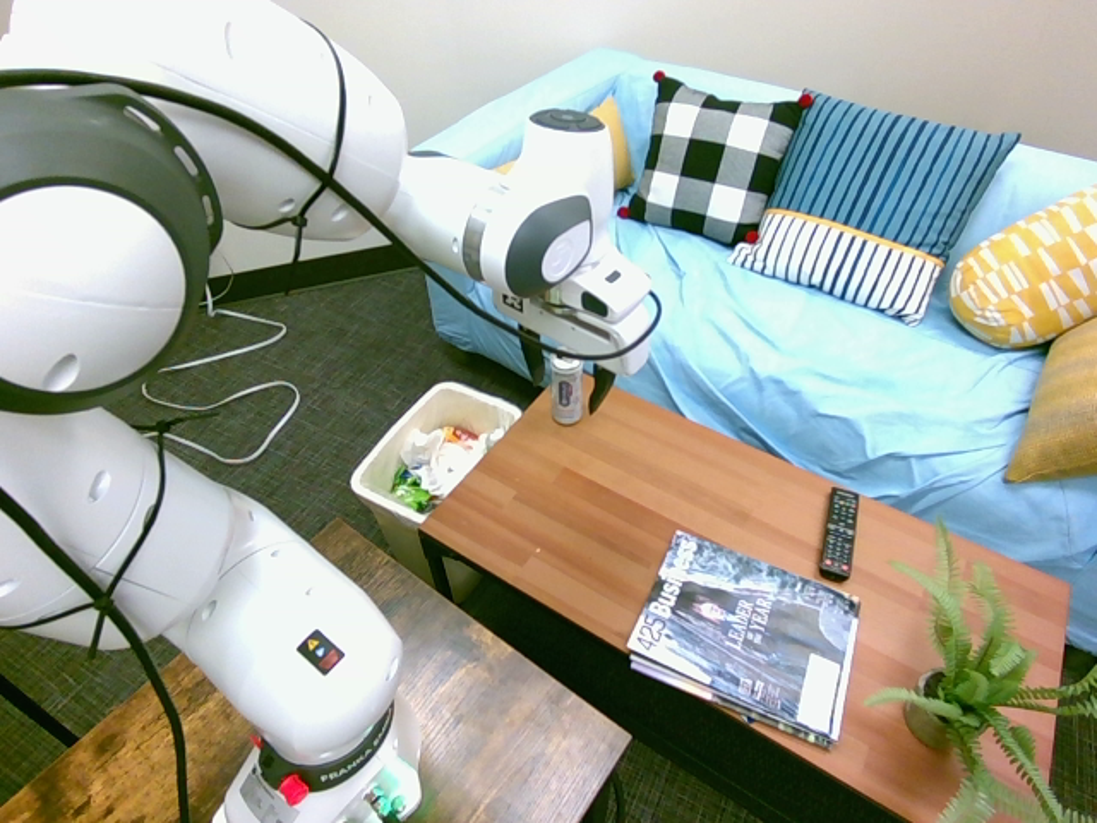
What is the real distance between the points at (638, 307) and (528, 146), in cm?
19.9
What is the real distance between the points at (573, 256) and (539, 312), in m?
0.17
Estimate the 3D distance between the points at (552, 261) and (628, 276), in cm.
13.6
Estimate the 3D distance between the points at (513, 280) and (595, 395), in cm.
25.9
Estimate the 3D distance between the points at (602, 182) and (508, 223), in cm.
11.4
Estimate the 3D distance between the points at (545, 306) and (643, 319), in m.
0.12
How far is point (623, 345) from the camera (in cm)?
70.4
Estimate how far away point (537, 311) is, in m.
0.77
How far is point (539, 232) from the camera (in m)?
0.56
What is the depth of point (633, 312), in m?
0.70
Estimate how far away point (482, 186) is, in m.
0.58
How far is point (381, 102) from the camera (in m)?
0.36
